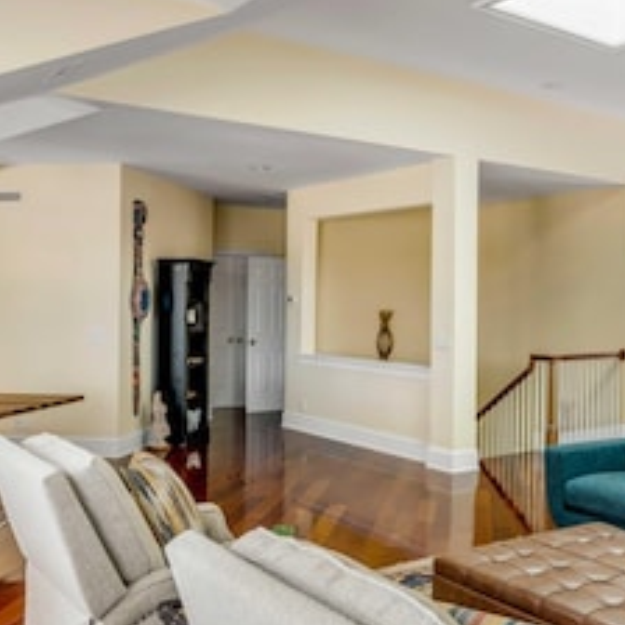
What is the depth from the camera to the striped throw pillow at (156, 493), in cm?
257.4
